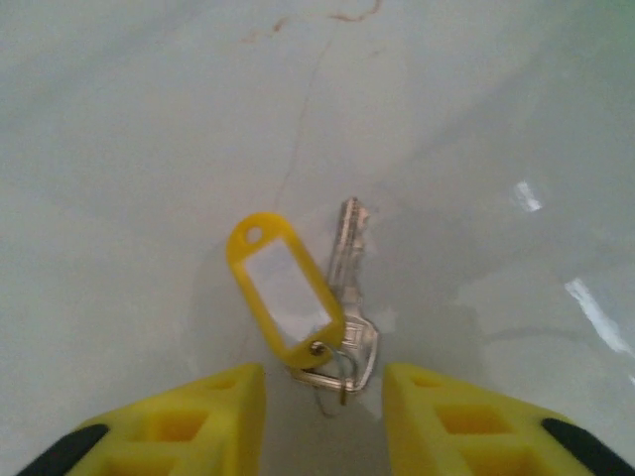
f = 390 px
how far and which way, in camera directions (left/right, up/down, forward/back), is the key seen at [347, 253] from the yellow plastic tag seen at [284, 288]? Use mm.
18 mm to the right, 10 mm up, 1 mm forward

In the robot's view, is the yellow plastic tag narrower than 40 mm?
Yes

